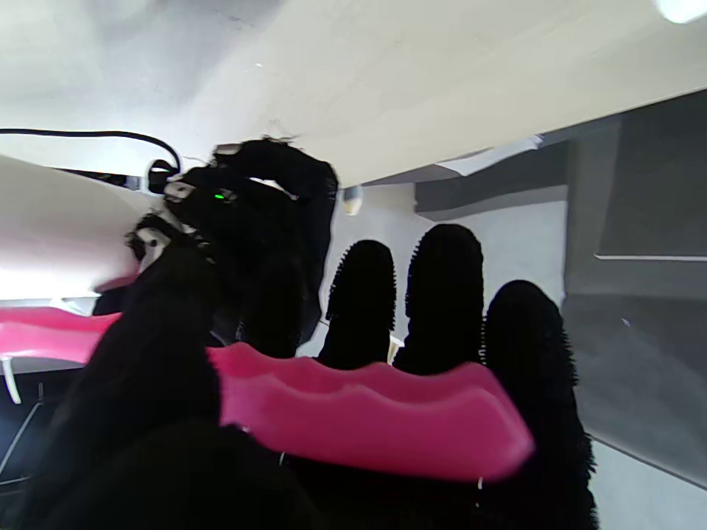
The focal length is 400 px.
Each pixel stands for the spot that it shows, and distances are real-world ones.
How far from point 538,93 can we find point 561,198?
0.233 metres

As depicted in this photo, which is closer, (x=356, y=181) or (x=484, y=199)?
(x=484, y=199)

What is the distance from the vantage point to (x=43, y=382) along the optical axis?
15.246ft

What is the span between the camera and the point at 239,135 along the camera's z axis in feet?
1.724

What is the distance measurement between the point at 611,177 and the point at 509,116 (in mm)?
174

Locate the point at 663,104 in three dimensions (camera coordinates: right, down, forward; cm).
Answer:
(34.5, -17.8, 48.0)

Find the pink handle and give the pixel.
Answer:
(366,411)

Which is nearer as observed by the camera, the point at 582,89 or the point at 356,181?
the point at 582,89

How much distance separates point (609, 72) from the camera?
1.136 feet

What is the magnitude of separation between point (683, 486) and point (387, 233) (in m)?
0.644

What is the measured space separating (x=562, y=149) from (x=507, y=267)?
182 millimetres

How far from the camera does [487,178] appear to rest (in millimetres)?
726

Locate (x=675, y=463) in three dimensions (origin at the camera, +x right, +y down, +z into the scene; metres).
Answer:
(0.322, 0.199, 0.422)

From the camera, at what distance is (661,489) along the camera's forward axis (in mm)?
432

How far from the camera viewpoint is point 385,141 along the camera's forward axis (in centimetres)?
54.9

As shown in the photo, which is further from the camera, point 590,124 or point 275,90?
point 590,124

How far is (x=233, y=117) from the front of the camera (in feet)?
1.510

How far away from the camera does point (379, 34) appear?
0.288m
